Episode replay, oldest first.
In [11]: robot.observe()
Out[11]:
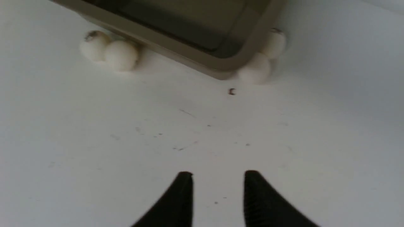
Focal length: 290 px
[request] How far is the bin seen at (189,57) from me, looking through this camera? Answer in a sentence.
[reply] The bin seen at (189,57) sits about 28.6cm away.
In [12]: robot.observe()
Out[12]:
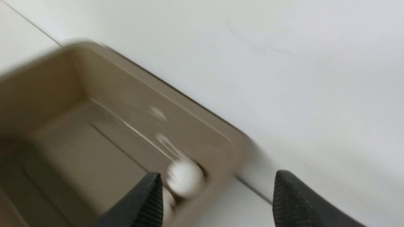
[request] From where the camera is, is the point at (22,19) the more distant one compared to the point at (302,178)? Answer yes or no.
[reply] Yes
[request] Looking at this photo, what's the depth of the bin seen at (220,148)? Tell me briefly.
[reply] Roughly 29.7cm.
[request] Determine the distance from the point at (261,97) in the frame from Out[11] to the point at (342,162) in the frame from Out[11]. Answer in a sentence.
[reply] I'd say 12.2cm.
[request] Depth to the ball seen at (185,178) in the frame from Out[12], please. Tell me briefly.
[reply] 31.4cm from the camera.
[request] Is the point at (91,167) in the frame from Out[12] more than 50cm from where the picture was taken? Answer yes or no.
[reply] No
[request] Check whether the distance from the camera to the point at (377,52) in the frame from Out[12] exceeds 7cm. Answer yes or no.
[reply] Yes
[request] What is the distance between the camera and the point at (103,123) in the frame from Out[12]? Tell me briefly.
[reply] Roughly 40.3cm from the viewpoint.
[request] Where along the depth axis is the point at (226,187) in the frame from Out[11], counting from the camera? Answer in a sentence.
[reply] Its depth is about 33.1cm.
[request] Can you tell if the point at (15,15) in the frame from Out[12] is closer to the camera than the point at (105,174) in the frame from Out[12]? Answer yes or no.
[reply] No
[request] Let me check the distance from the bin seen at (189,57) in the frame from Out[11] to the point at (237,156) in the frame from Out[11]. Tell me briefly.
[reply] Roughly 13.3cm in a straight line.
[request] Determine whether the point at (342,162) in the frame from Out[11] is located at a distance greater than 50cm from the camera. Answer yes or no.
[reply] No
